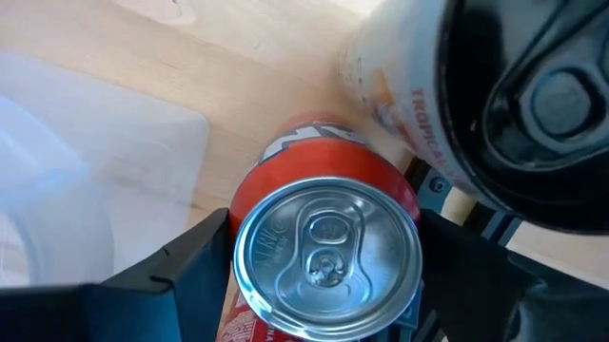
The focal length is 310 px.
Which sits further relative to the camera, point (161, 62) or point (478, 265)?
point (161, 62)

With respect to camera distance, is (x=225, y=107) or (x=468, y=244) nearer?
(x=468, y=244)

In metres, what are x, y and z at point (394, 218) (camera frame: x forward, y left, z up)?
(0.085, -0.025, -0.013)

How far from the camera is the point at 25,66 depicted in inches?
7.45

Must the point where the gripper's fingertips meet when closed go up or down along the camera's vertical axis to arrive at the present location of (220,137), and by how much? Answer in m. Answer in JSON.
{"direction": "up", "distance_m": 0.041}

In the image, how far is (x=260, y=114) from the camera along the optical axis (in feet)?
0.65

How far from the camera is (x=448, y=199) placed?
0.676ft

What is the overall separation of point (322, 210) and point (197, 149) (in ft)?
0.47

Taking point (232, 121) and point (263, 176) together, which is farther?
point (232, 121)

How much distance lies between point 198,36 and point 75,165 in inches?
4.78

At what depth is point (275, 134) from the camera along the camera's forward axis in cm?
20.0

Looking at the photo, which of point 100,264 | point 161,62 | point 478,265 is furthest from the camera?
point 100,264

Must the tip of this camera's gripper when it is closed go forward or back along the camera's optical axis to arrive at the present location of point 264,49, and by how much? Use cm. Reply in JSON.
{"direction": "forward", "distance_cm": 7.8}

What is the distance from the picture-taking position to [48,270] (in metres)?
0.23

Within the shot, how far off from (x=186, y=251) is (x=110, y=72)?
0.563ft

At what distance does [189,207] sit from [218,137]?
5.5 centimetres

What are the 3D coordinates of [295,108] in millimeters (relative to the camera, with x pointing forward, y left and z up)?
(196, 6, 40)

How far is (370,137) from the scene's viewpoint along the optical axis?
200mm

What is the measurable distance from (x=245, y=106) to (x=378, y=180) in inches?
5.24

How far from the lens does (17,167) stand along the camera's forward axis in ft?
0.68

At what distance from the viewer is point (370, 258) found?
0.09 m

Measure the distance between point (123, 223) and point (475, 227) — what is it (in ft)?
0.80

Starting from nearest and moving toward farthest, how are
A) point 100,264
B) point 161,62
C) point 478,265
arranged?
1. point 478,265
2. point 161,62
3. point 100,264

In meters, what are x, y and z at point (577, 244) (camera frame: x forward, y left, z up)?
(0.220, -0.198, -0.053)

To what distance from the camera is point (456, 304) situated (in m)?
0.08

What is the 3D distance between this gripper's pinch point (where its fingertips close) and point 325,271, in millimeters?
24

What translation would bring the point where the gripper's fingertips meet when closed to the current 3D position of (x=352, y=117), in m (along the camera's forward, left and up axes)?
(0.088, -0.020, 0.053)
